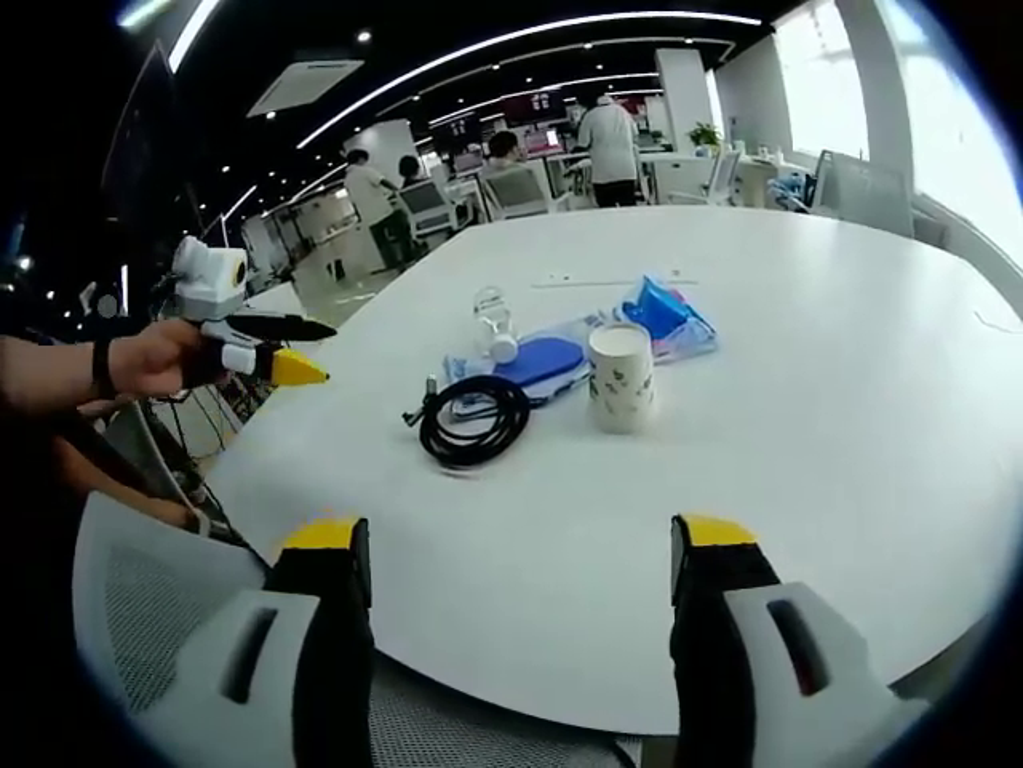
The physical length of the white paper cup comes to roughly 9.6 centimetres.
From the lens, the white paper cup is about 27.6 centimetres away.
